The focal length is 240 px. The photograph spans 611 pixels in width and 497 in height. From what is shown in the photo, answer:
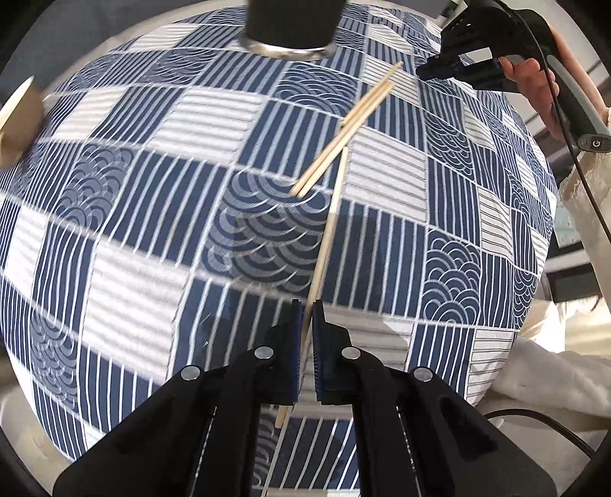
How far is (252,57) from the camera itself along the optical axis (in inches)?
6.96

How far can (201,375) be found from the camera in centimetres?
6.0

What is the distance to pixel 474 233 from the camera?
0.181 metres

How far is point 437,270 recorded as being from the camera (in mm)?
162

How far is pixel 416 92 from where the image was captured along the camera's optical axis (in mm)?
214

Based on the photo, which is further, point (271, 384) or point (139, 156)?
point (139, 156)

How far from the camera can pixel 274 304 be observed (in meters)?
0.133

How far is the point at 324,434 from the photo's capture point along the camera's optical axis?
11.9 centimetres

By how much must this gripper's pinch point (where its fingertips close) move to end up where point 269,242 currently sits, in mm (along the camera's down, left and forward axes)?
(-39, 21, 10)

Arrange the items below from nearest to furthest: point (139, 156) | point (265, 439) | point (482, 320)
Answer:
point (265, 439) < point (139, 156) < point (482, 320)

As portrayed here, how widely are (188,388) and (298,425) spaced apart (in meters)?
0.100

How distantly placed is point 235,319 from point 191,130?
138mm

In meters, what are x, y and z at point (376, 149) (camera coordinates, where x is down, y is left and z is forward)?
(-0.082, -0.059, 0.175)

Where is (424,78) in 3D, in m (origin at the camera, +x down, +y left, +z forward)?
(-0.208, -0.146, 0.204)

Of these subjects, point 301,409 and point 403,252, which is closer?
point 301,409

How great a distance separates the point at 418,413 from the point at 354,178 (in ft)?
0.492

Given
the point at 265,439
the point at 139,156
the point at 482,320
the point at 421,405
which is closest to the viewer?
the point at 421,405

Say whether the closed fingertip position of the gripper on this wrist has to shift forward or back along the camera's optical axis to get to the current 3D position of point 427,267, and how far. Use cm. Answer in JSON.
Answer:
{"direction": "forward", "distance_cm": 3.0}

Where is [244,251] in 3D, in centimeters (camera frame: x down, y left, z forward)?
(0.1, 3.5, 13.6)

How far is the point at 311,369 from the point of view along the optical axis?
127 millimetres

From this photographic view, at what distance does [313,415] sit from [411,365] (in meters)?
0.077

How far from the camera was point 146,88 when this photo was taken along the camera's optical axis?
0.479 feet

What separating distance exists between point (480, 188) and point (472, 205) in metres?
0.034

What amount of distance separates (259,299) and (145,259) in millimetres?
76

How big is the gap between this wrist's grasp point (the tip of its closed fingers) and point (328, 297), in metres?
0.019

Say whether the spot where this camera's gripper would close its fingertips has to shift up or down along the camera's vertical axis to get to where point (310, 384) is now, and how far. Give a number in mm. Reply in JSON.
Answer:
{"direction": "down", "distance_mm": 46}
